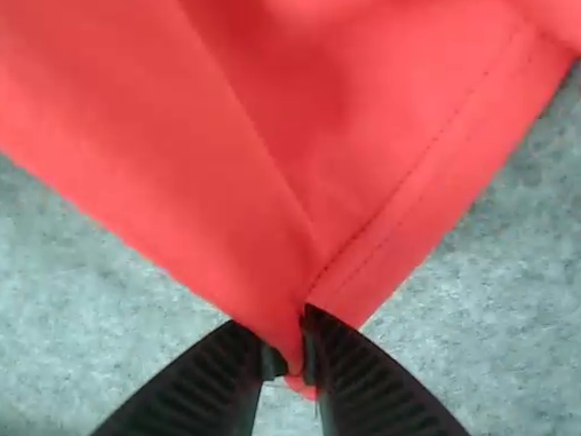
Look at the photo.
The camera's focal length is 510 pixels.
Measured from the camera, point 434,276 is 17.6 centimetres away.
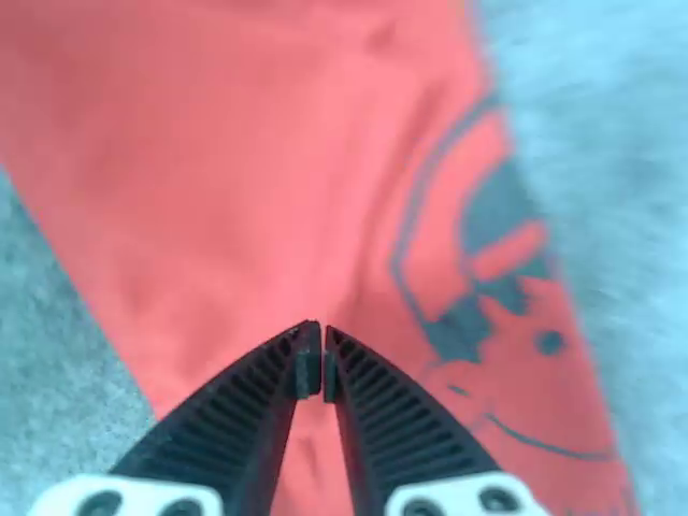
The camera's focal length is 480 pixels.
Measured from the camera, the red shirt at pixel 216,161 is 13.5 centimetres away.
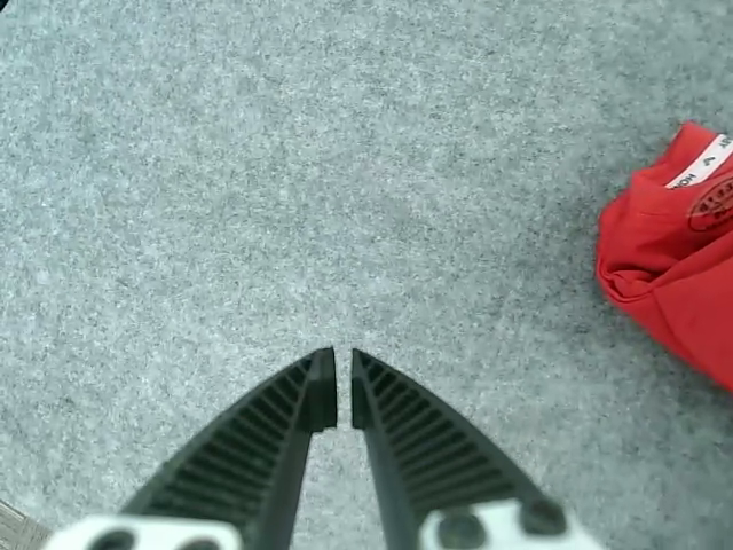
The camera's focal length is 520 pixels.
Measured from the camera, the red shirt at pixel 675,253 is 24.6 centimetres away.
